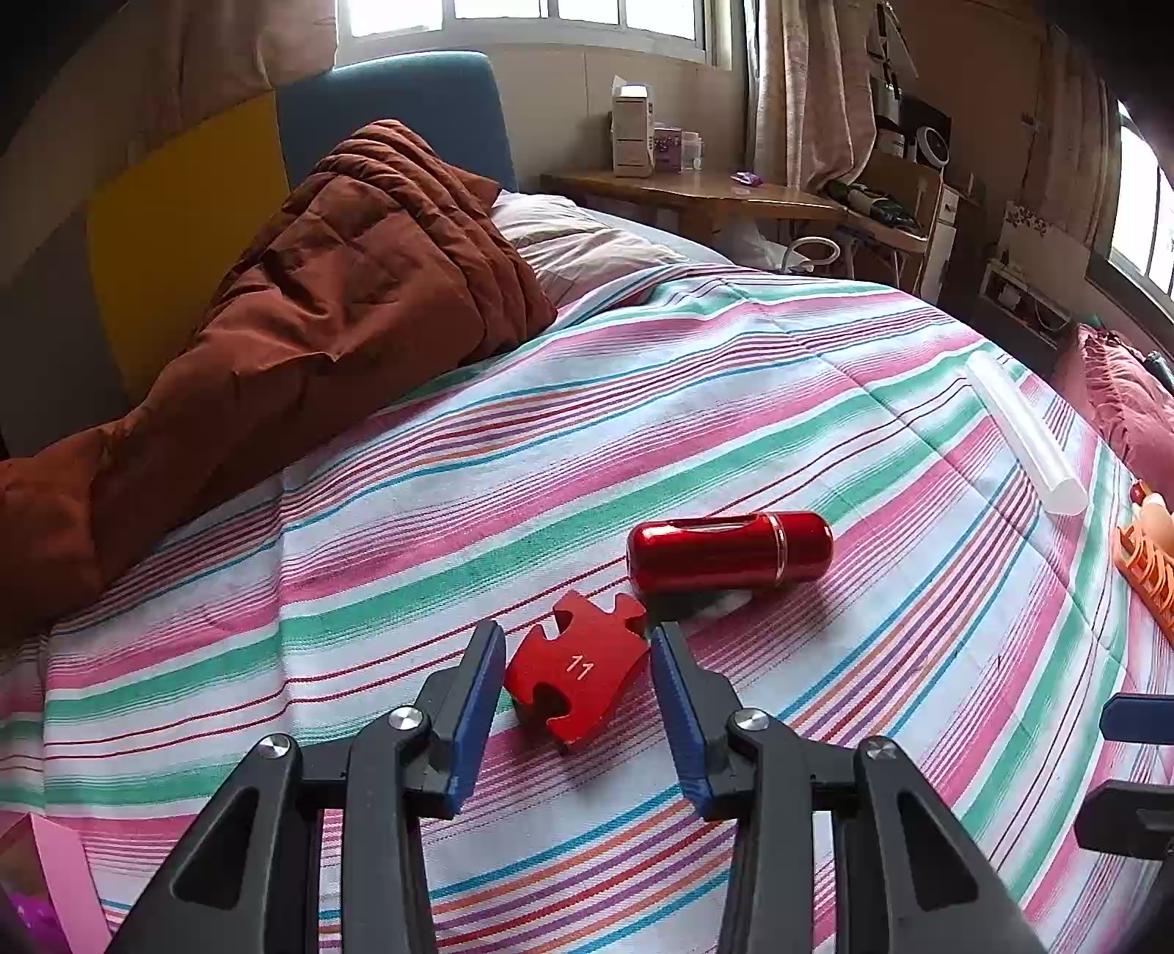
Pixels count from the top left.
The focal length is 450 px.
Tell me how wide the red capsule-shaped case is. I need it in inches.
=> 0.9
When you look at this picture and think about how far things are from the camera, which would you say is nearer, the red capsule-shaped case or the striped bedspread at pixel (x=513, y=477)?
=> red capsule-shaped case
